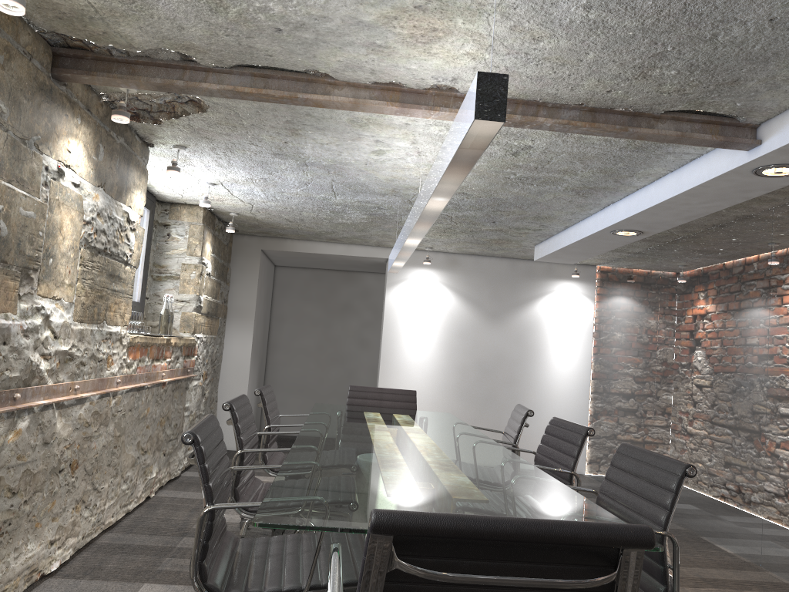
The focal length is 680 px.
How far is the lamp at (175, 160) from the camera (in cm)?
385.8
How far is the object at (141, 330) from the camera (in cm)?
440.9
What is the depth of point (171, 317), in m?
4.885
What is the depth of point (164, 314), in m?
4.792
